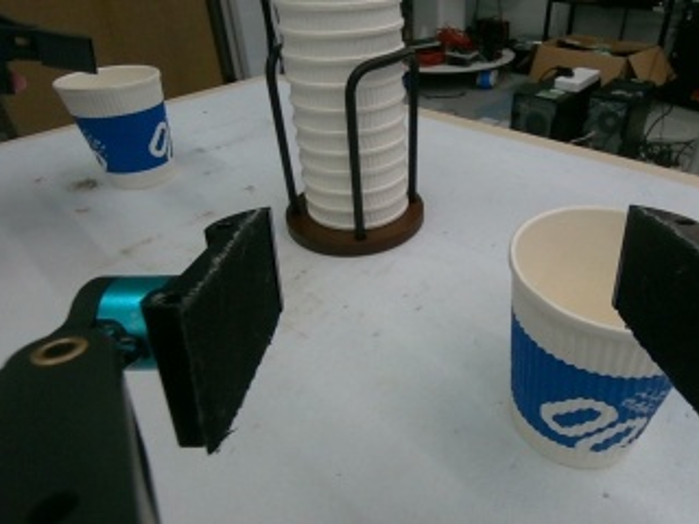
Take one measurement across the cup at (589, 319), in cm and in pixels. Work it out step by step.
Real span ~ 10.8 cm
Edge pixels: (587, 208), (592, 465)
Span in the image = sqrt((592 - 587)**2 + (465 - 208)**2) = 257 px
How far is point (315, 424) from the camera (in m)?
0.222
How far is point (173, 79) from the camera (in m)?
1.881
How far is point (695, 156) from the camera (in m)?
1.639
